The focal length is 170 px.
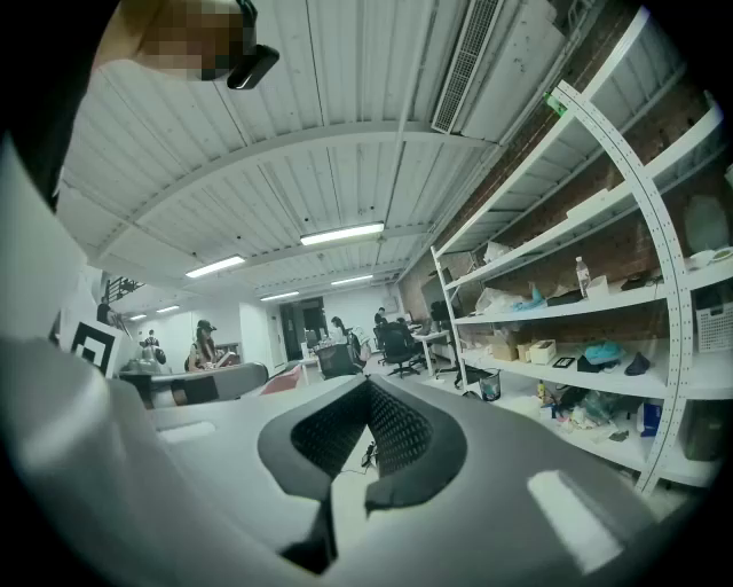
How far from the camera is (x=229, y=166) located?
1.025 m

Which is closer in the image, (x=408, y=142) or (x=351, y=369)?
(x=408, y=142)

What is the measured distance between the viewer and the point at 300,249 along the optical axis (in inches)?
116.35

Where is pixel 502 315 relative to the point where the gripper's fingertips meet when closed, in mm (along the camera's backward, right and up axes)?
(-999, 1014, -141)

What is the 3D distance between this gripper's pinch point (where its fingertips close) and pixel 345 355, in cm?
251.3

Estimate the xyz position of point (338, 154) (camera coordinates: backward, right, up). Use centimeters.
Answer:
(-144.0, -30.1, 135.1)

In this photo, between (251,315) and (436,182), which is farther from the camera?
(251,315)

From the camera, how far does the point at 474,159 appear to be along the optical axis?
64.26 inches

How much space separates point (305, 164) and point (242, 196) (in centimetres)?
85.8

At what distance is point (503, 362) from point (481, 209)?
124.5 cm

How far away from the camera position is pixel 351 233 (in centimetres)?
227.7

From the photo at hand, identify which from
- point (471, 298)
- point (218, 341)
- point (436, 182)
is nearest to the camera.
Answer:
point (436, 182)

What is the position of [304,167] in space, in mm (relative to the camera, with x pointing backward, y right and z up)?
(-1505, -670, 1266)

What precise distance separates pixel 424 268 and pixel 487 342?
85.37 inches

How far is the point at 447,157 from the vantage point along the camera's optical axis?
1.621m

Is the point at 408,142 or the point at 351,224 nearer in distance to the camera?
the point at 408,142

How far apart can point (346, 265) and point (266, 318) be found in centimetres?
324.5

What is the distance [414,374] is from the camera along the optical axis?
3.056 m

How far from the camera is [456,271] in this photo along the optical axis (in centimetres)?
258.9

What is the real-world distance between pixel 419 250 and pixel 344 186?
2285 mm

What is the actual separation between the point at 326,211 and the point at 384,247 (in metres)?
1.816

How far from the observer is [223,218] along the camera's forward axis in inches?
71.17

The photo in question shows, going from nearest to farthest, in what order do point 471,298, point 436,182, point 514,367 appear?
point 514,367 < point 436,182 < point 471,298

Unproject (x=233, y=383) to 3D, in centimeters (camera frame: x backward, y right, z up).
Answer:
(-10.7, -10.8, -7.5)

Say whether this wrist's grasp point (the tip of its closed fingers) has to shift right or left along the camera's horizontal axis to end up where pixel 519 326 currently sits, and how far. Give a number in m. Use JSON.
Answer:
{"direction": "right", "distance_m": 1.265}

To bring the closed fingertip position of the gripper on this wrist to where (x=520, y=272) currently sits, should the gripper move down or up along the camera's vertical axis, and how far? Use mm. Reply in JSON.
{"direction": "up", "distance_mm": 234}

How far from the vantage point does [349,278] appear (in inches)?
187.52
